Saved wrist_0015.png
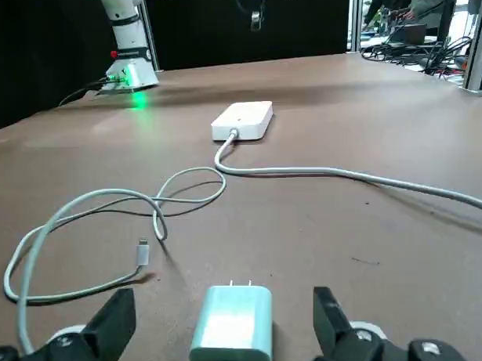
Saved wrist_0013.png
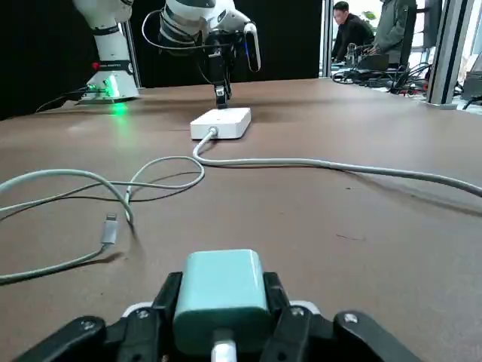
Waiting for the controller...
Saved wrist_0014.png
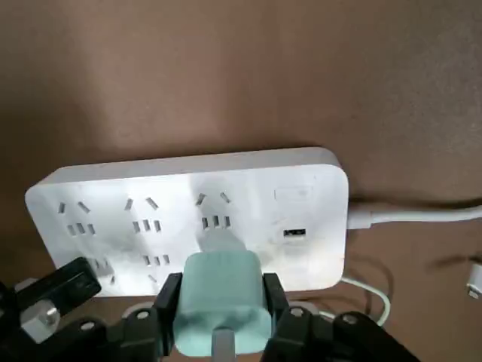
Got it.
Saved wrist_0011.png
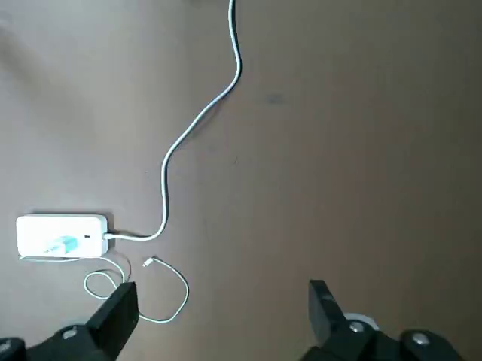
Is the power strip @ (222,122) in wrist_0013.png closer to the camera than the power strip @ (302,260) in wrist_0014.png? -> no
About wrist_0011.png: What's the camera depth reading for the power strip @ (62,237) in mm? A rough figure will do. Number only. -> 609
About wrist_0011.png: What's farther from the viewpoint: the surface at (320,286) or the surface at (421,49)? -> surface at (421,49)
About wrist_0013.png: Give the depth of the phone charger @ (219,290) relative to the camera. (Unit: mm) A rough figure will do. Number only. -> 126
